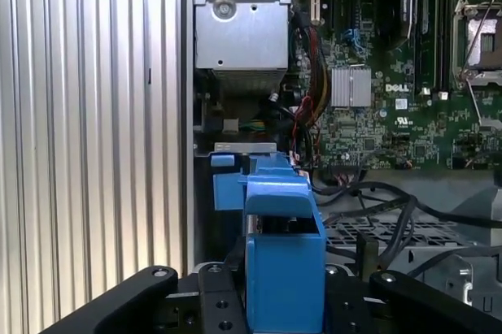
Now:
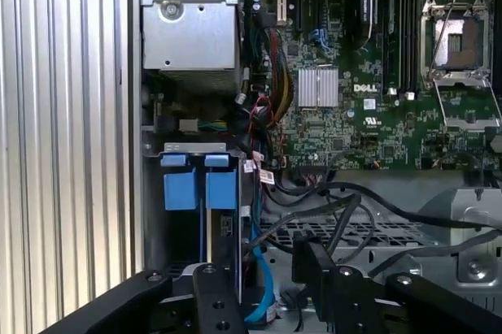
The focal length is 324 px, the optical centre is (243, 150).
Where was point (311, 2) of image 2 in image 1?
[343, 2]
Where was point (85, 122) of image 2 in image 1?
[115, 121]
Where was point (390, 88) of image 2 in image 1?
[424, 88]
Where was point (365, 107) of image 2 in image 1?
[397, 107]
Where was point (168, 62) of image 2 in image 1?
[220, 62]
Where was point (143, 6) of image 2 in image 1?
[196, 5]
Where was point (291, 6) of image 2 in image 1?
[324, 6]
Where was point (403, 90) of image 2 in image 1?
[436, 90]
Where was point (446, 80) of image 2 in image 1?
[479, 79]
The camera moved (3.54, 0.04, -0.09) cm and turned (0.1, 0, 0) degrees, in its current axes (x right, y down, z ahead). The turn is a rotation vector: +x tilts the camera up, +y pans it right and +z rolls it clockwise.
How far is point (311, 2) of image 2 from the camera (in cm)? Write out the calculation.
Same point in image 1: (343, 2)
Lens distortion: small
Without the rotation = (343, 2) rotated by (-0.1, 0, 0) degrees = (343, 3)
Disparity in x = 343 - 311 = 32 px
Pixels from centre = 343 - 243 = 100 px
Depth = (focal length * move right - pixels from centre * move ahead) / disparity = (324 * 3.54 - 100 * (-0.09)) / 32 = (1146.96 - (-9)) / 32 = 1155.96 / 32 = 36.1 cm
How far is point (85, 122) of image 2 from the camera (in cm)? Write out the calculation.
Same point in image 1: (115, 121)
Lens distortion: small
Without the rotation = (115, 121) rotated by (-0.1, 0, 0) degrees = (115, 122)
Disparity in x = 115 - 85 = 30 px
Pixels from centre = 115 - 243 = -128 px
Depth = (focal length * move right - pixels from centre * move ahead) / disparity = (324 * 3.54 - (-128) * (-0.09)) / 30 = (1146.96 - 11.52) / 30 = 1135.44 / 30 = 37.8 cm
